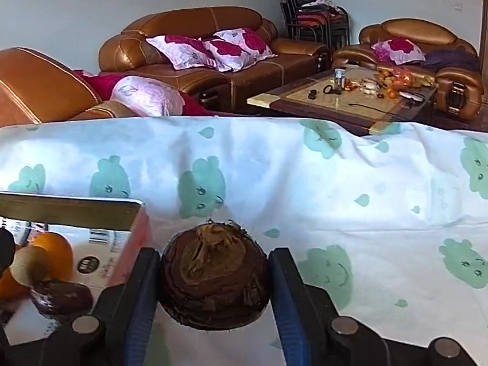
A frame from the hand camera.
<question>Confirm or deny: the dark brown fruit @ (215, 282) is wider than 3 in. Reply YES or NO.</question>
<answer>NO</answer>
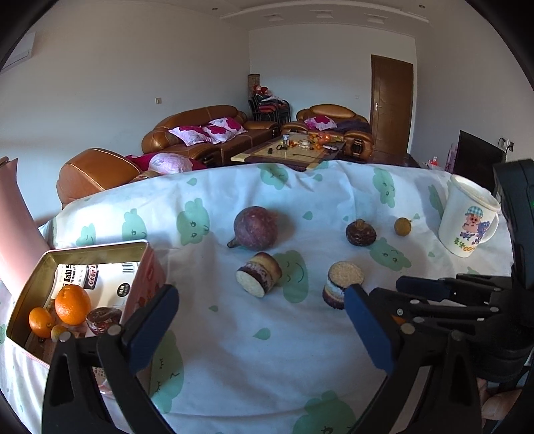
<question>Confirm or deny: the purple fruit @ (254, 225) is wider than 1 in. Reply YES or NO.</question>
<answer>YES</answer>
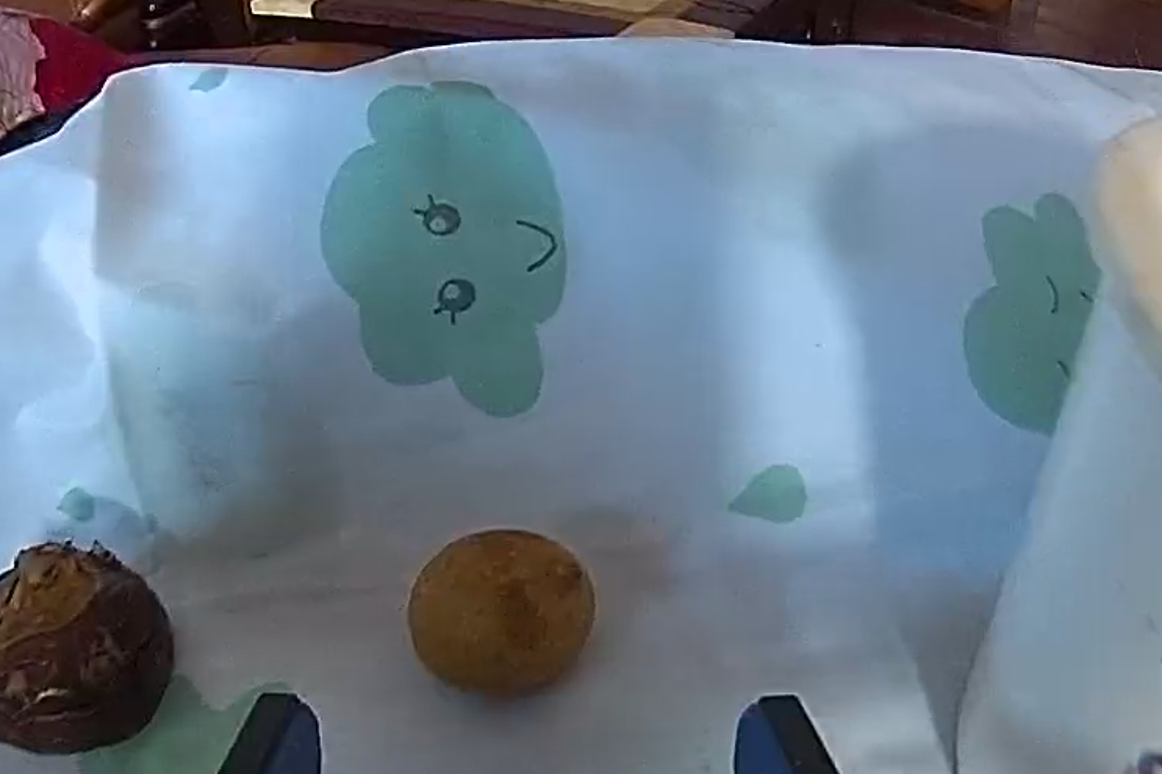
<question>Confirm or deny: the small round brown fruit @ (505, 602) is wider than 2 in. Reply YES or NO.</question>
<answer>NO</answer>
